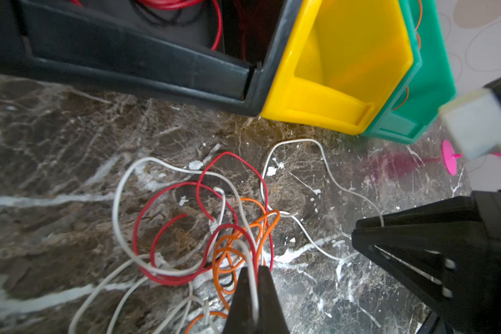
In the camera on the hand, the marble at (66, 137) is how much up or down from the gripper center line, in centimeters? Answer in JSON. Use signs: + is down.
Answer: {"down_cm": -5.8}
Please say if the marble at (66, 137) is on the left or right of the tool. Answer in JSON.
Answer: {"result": "left"}
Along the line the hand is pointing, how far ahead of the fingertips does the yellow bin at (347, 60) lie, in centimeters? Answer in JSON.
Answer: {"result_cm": 15.5}
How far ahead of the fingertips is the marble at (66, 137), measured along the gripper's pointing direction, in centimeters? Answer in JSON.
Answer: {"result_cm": 3.1}
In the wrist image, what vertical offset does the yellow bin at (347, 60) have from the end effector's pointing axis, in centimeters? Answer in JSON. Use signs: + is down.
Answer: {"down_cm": -9.3}
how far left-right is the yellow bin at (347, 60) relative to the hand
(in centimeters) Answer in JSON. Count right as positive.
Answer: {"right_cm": 9.5}
